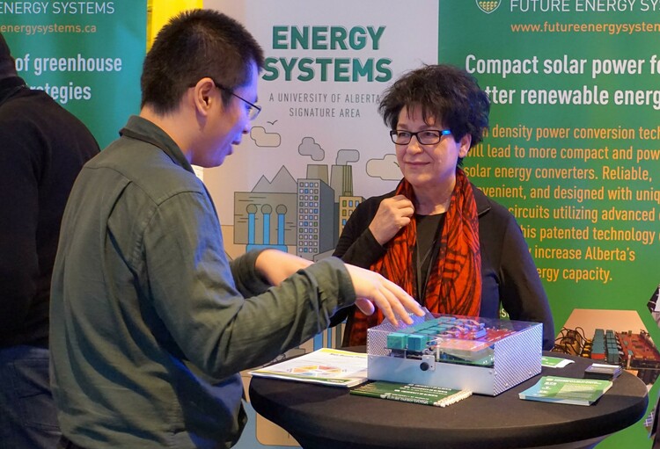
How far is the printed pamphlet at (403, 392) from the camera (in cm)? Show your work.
Opposite edges: (355, 387), (463, 399)
Physical size: about 23.6 cm
Apparent size = sqrt((463 - 355)^2 + (399 - 387)^2) = 109 px
Focal length: about 780 px
Depth = focal length * physical size / apparent size = 780 * 23.6 / 109 = 168.9 cm
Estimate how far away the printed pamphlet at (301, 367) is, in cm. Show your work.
Opposite edges: (252, 370), (363, 383)
Physical size: about 28.0 cm
Apparent size = sqrt((363 - 252)^2 + (383 - 370)^2) = 112 px
Depth = focal length * physical size / apparent size = 780 * 28.0 / 112 = 195.0 cm
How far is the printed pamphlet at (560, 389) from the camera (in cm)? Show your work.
Opposite edges: (519, 397), (612, 382)
Physical size: about 21.0 cm
Apparent size = sqrt((612 - 519)^2 + (397 - 382)^2) = 94 px
Depth = focal length * physical size / apparent size = 780 * 21.0 / 94 = 174.3 cm
